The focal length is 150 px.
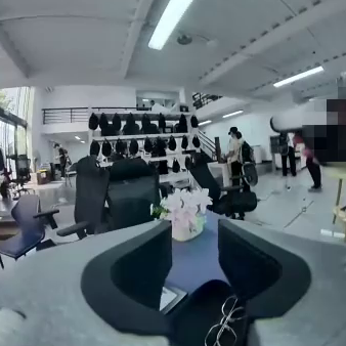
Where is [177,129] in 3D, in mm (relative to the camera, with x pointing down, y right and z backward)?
(-858, 79, -2978)

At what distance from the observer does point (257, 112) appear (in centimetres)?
453.2

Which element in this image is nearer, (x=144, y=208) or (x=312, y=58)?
(x=144, y=208)

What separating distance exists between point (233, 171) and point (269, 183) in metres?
1.45

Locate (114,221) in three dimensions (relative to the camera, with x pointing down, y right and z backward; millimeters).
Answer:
(408, -479, -1276)

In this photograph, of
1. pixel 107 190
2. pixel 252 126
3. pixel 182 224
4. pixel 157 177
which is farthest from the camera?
pixel 252 126

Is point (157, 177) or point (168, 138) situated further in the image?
point (168, 138)

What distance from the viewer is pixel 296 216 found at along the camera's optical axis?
187.0 centimetres

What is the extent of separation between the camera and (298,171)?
4086 millimetres

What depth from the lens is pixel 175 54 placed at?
2.31m

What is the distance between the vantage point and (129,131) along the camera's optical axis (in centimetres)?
255.8

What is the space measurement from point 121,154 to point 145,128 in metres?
0.64

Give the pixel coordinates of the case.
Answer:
[198,310]

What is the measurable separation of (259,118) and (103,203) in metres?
5.31

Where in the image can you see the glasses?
[224, 327]

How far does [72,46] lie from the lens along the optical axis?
5.766 ft

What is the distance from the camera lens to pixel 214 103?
4.69m

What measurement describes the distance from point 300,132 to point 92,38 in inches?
110.03

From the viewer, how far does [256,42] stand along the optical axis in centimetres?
177.2
